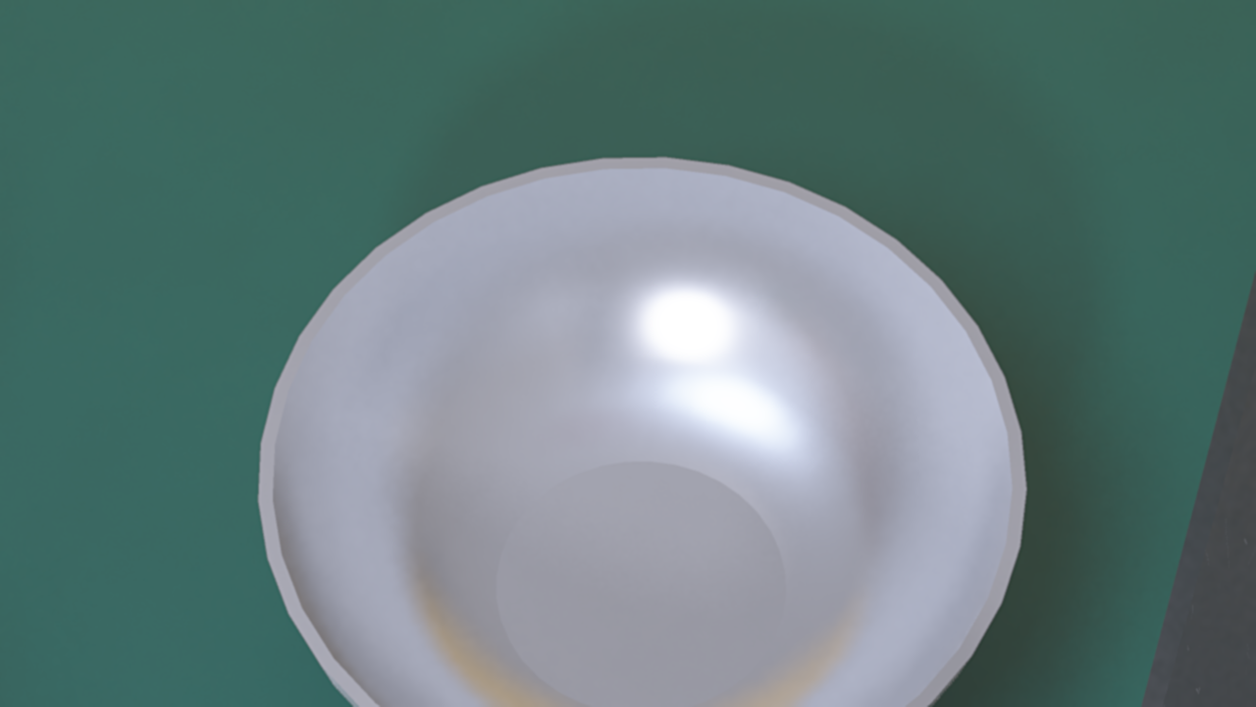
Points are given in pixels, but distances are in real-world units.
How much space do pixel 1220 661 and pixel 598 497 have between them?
0.438 metres

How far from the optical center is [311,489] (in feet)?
2.570

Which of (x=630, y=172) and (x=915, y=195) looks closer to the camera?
(x=630, y=172)

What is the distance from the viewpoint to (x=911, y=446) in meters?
0.803

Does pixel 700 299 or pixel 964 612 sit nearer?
pixel 964 612

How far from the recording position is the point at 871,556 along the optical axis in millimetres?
802

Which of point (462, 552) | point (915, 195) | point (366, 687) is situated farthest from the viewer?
point (915, 195)

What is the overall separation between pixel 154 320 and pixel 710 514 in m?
0.144

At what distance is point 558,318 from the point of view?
825mm

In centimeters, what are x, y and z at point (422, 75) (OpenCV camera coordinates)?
(-5.2, -7.0, 89.1)

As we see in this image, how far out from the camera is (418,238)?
2.616 feet

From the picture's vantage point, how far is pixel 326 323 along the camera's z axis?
2.571 feet

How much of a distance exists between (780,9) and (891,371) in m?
0.134

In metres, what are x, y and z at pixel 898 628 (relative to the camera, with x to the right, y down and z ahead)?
(0.060, 0.061, 0.785)

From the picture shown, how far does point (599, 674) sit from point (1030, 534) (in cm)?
10.7

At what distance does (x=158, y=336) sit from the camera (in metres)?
0.848

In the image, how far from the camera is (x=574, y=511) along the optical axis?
0.817 m
